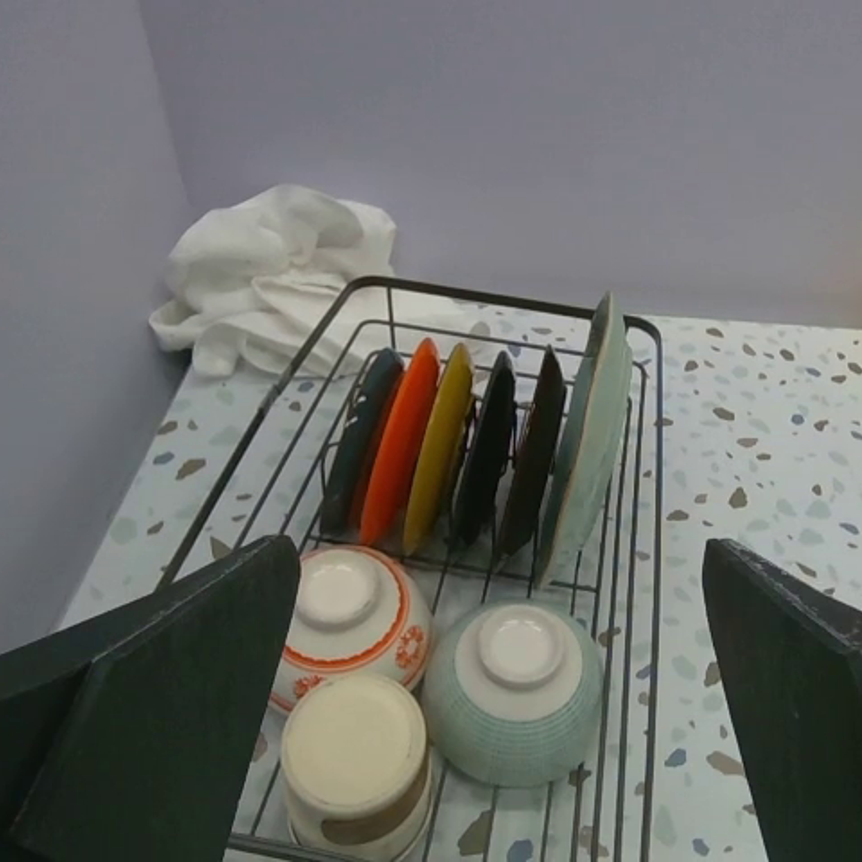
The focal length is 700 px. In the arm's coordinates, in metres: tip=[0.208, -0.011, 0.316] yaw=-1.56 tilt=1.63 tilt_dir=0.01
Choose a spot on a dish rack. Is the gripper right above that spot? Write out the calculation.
Dish rack: at (588, 816)
Where the gripper would land: below the picture
Error right in the picture ~ 0.064 m
Error up in the picture ~ 0.043 m
Picture right, in the arm's axes = (cos(yaw), sin(yaw)) = (cos(-1.56), sin(-1.56)) = (0.011, -1.000)
Picture up, in the arm's axes = (-sin(yaw), cos(yaw)) = (1.000, 0.011)
Move = error right * picture right + error up * picture up = 0.064 * (0.011, -1.000) + 0.043 * (1.000, 0.011) = (0.044, -0.064) m
New position = tip + move = (0.208, -0.011) + (0.044, -0.064) = (0.252, -0.075) m
Distance to move = sqrt(0.044**2 + (-0.064)**2) = 0.078 m
Lined up (within 0.02 m)? 0.078 >= 0.02, so no
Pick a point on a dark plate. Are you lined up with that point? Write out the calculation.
Dark plate: at (536, 453)
Where the gripper would land: below the picture
Error right in the picture ~ 0.024 m
Error up in the picture ~ 0.200 m
Picture right, in the arm's axes = (cos(yaw), sin(yaw)) = (cos(-1.56), sin(-1.56)) = (0.011, -1.000)
Picture up, in the arm's axes = (-sin(yaw), cos(yaw)) = (1.000, 0.011)
Move = error right * picture right + error up * picture up = 0.024 * (0.011, -1.000) + 0.200 * (1.000, 0.011) = (0.200, -0.022) m
New position = tip + move = (0.208, -0.011) + (0.200, -0.022) = (0.408, -0.033) m
Distance to move = sqrt(0.200**2 + (-0.022)**2) = 0.201 m
Lined up (within 0.02 m)? 0.201 >= 0.02, so no
